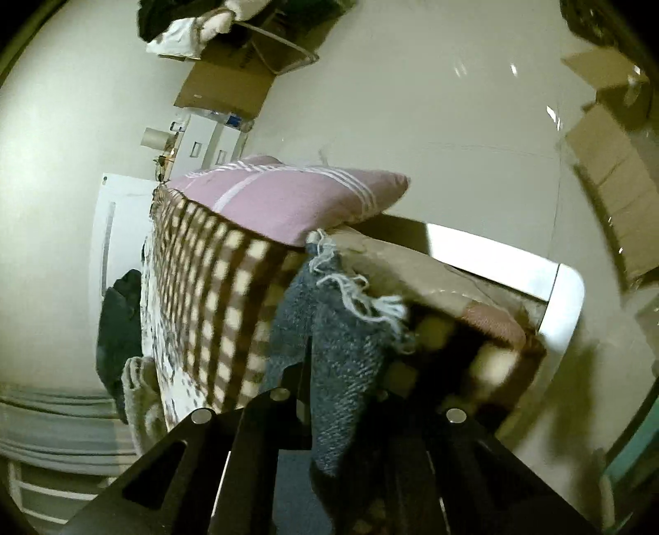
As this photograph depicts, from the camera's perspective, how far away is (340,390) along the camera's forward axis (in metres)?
0.071

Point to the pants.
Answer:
(341,329)

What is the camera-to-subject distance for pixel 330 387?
0.073 meters

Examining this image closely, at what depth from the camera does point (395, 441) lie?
0.199 feet

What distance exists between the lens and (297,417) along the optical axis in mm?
79

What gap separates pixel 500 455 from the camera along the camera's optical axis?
0.145ft

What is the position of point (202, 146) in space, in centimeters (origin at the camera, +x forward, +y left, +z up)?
(99.6, 61.4, 63.1)

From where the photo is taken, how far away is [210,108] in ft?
3.079

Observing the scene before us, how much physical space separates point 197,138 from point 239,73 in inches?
15.84

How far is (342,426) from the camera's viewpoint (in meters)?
0.069

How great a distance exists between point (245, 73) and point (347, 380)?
140.9cm

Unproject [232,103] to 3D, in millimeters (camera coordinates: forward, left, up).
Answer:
(956, 477, 846)

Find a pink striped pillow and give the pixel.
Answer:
[288,197]

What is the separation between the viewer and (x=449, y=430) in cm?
6.1

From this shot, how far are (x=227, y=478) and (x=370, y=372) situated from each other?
4.9 cm
